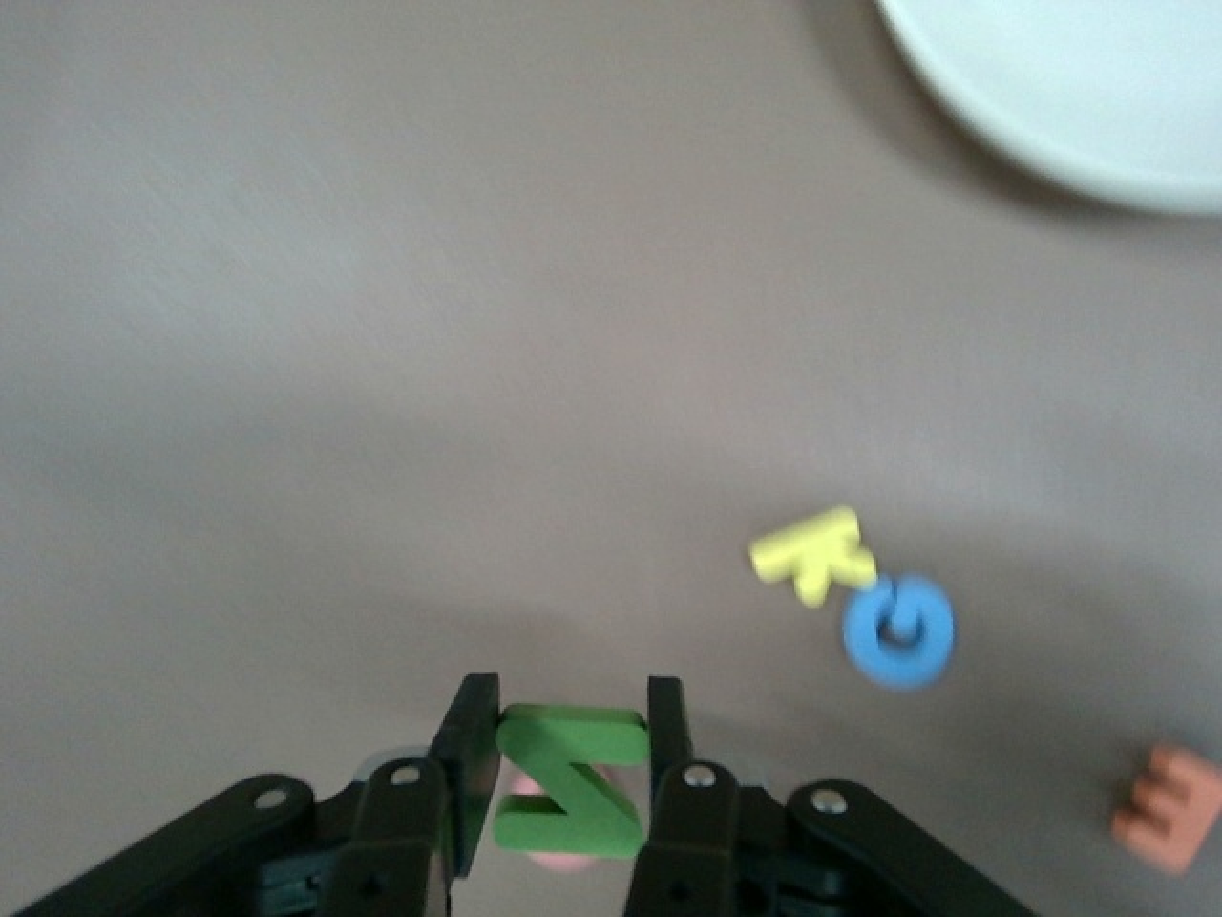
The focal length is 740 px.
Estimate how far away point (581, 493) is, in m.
0.231
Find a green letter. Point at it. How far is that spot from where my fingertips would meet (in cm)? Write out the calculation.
Where the fingertips would meet: at (570, 746), depth ≈ 16.4 cm
Green letter: at (568, 780), depth ≈ 14.9 cm
Forward = object depth − fingertip depth = 14.9 − 16.4 = -1.5 cm
Right of the fingertips ≈ 0.0 cm
Down from the fingertips ≈ 0.1 cm
Distance = √(forward² + right² + down²) = √((-1.5)² + 0.0² + 0.1²) = 1.5 cm
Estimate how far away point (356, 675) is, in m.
0.231
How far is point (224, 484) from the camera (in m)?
0.232
